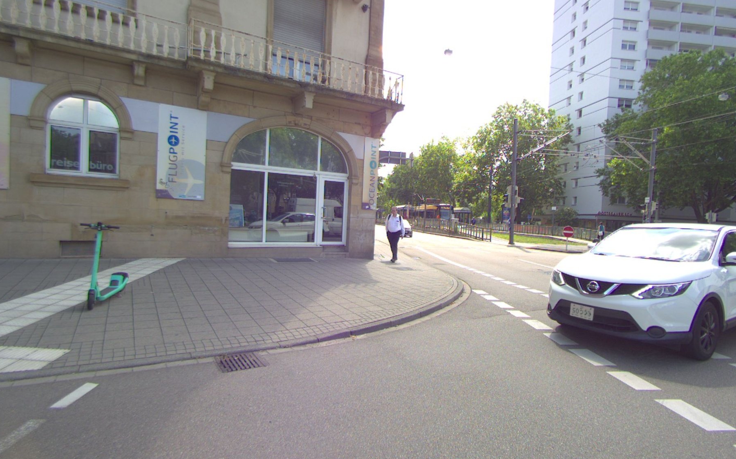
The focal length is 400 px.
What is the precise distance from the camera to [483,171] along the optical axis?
2848 inches

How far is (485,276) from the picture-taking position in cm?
1113

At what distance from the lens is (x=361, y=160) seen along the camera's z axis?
1268cm

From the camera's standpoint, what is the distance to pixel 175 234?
1007 centimetres

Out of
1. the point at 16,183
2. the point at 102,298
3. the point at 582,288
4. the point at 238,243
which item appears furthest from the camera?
the point at 238,243

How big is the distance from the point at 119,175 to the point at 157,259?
2.11 meters

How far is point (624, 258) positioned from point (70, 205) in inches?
424

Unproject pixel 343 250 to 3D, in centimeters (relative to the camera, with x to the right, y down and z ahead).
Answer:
(-76, 62, 1257)

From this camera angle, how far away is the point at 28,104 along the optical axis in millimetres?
8439

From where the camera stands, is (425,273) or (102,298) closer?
(102,298)

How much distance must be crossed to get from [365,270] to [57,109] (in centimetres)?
780

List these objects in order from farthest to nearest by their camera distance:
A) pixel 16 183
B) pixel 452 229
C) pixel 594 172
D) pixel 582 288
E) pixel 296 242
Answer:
pixel 594 172, pixel 452 229, pixel 296 242, pixel 16 183, pixel 582 288

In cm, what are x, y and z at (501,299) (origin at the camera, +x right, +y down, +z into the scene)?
(254, 128, 770)

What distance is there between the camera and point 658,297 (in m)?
4.75

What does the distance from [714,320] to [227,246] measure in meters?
9.90

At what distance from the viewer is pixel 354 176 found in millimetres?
12527

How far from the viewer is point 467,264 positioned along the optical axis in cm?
1400

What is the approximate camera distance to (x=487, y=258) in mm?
15956

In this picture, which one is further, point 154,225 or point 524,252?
point 524,252

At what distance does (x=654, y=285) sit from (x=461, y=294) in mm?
3726

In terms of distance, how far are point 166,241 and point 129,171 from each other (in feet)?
5.88

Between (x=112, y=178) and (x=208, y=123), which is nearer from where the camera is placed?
(x=112, y=178)

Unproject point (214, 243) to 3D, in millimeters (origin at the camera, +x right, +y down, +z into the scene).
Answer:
(-4045, 364, 10570)
